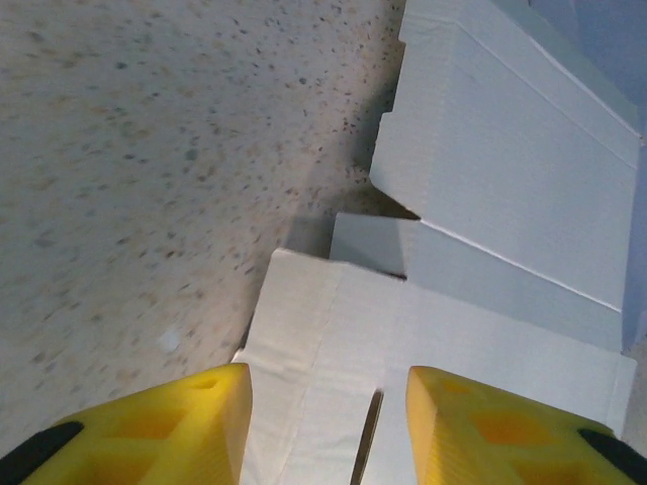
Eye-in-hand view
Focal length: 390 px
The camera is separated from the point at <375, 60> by 0.199 meters.
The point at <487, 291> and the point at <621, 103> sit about 0.206 meters from each other.
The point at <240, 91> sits 0.164 meters from the camera.
